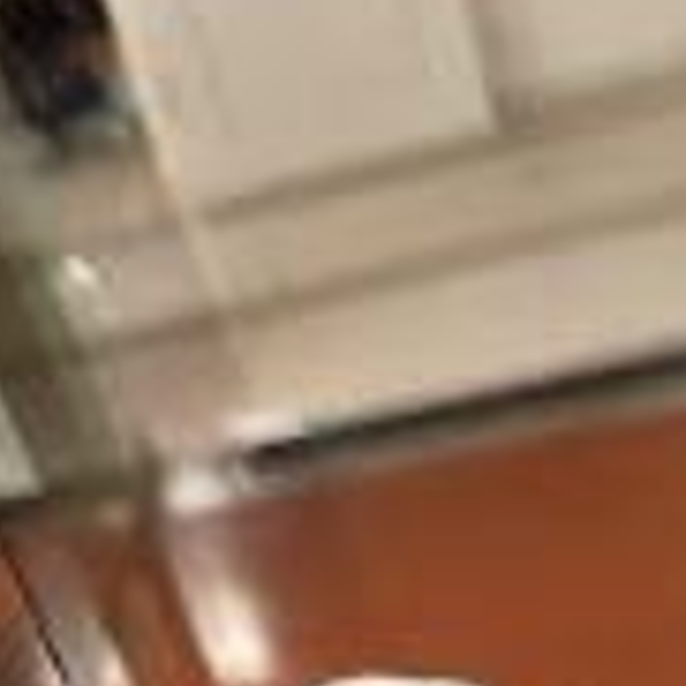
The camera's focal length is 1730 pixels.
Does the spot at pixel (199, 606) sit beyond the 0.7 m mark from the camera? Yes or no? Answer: Yes.
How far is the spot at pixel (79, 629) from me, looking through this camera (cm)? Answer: Depth: 115.0 cm.
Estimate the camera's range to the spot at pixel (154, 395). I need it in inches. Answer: That's 56.5 in.
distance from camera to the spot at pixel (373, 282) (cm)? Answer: Roughly 149.3 cm from the viewpoint.
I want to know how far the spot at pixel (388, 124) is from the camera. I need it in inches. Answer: 56.6 in, roughly.
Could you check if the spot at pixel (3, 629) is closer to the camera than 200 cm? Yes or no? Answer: Yes.
